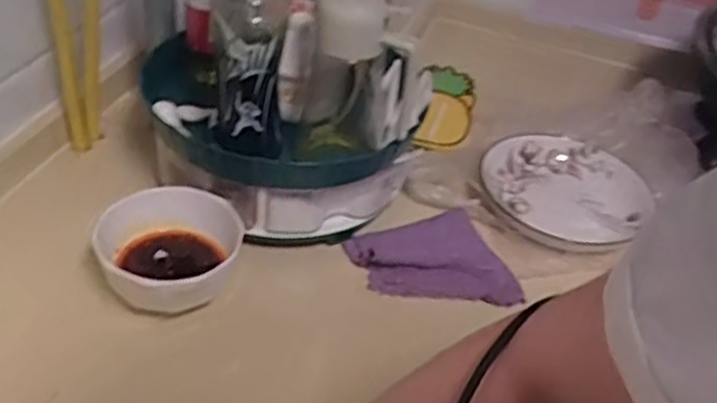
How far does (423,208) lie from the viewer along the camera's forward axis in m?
0.860

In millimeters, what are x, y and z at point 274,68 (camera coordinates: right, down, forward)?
(-74, -117, 653)

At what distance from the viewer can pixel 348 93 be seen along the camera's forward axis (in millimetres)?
690

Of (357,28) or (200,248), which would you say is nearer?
(357,28)

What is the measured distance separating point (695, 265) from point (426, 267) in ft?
1.627

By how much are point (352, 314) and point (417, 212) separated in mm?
160

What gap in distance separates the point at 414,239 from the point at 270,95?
22.1 cm

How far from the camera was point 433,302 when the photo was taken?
0.744 meters

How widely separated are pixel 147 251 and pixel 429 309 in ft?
0.930

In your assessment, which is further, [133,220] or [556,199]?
[556,199]

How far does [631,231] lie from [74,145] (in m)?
0.651

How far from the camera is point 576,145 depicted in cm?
94.2

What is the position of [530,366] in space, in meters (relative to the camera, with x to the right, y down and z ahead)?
(0.083, 0.079, 0.357)

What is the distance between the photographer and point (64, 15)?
739 mm

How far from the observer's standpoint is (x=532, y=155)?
3.079ft

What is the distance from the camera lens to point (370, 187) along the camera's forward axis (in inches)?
29.72

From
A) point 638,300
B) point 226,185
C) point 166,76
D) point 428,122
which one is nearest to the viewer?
point 638,300

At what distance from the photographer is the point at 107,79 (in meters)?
0.960

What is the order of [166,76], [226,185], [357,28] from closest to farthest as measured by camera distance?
[357,28], [226,185], [166,76]

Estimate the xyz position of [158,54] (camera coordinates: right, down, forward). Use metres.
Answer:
(-0.220, -0.161, 0.815)

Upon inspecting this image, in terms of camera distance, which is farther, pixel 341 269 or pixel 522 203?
pixel 522 203

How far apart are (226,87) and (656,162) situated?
570mm

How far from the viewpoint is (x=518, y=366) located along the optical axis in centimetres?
35.9
